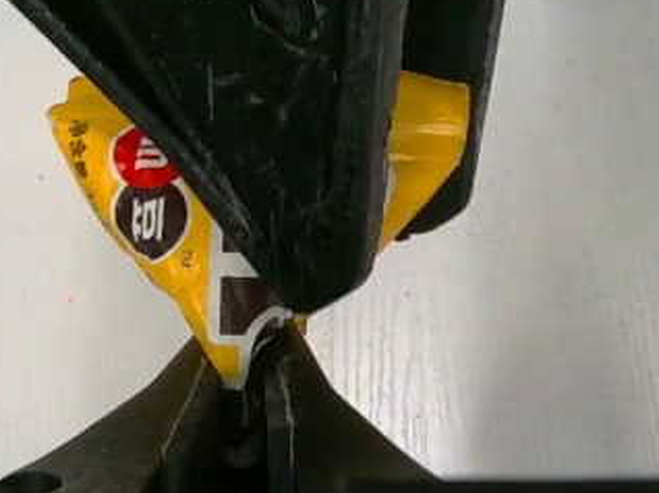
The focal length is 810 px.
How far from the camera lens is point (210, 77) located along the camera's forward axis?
0.321 feet

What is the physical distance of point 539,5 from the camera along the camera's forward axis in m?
0.291

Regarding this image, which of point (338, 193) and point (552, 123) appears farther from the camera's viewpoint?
point (552, 123)

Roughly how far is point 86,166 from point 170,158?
0.088 ft

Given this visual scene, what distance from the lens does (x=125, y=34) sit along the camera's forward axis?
0.099m

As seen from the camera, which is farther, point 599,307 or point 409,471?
point 599,307

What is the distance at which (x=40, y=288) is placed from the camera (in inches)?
13.39

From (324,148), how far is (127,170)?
40 mm

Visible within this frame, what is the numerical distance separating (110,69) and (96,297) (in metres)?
0.244

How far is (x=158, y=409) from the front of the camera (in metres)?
0.102

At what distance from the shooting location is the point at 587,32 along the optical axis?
28.4 cm

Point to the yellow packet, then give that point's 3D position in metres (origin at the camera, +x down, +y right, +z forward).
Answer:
(156, 220), at (-0.004, -0.026, 0.120)

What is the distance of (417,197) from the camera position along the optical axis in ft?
0.410

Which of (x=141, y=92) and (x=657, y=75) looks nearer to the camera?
(x=141, y=92)

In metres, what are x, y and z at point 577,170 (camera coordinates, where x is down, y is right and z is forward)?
(-0.025, 0.082, 0.276)

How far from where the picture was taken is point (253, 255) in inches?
4.08

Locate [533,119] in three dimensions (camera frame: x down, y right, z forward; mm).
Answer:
(-44, 70, 284)

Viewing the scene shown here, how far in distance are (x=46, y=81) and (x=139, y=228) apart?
268 mm
